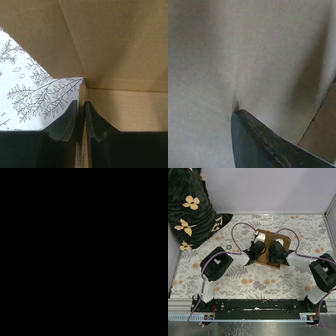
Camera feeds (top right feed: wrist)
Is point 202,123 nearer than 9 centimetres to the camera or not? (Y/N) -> N
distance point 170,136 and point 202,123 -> approximately 1.5 centimetres
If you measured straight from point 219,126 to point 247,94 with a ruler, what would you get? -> approximately 1.9 centimetres
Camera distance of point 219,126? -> approximately 15.7 centimetres
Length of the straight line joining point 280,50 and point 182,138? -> approximately 5.7 centimetres
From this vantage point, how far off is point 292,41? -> approximately 14.9 centimetres
